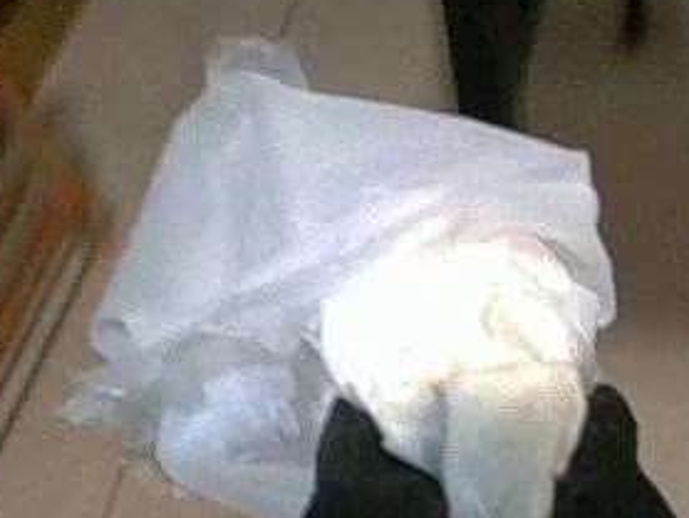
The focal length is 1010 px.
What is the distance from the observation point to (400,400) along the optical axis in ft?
0.241

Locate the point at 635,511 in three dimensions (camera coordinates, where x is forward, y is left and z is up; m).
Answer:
(0.066, -0.020, -0.017)

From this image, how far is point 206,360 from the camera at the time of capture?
12.1cm

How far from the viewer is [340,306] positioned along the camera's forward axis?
0.087m

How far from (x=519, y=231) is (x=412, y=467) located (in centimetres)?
3.0

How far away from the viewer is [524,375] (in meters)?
0.071

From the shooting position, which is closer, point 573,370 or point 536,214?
point 573,370

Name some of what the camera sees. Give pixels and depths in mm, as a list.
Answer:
- crumpled white tissue (377, 276): 88 mm

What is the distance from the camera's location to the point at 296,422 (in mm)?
113

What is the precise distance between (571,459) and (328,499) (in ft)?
0.059

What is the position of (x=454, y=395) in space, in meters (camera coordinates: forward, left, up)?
(0.071, -0.008, -0.010)

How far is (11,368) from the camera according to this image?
3.231 ft

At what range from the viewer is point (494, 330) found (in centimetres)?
7.5

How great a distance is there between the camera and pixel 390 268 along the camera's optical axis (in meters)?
0.089
